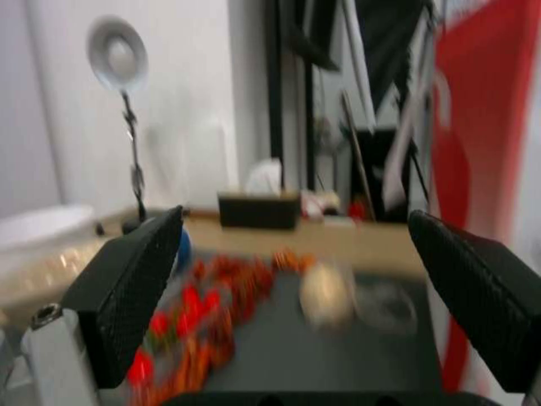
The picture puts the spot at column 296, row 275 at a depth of 55.6 cm.
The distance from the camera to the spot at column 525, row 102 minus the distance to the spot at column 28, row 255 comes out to -37.3 cm.
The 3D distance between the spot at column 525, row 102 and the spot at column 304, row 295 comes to 33.4 cm.
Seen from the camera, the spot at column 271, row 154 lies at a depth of 99.3 cm.
